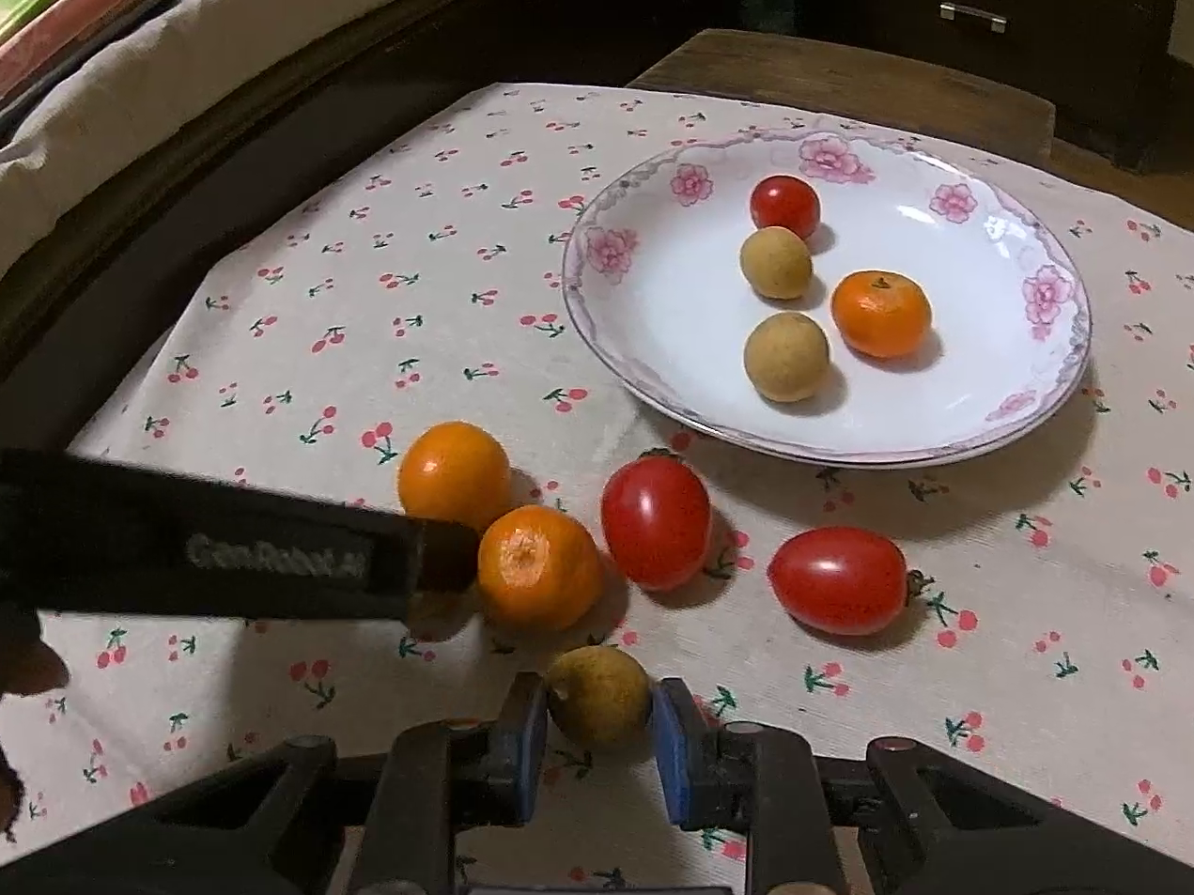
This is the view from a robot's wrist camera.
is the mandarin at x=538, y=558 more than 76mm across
no
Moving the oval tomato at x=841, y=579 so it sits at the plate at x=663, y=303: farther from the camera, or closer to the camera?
farther
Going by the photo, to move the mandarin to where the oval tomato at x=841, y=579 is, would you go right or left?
right
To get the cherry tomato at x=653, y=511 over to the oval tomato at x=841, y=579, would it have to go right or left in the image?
right
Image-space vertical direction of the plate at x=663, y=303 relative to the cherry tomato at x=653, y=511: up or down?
up
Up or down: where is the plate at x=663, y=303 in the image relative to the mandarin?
up
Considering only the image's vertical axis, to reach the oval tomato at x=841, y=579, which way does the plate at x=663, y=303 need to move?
down
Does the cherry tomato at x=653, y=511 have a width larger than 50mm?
no
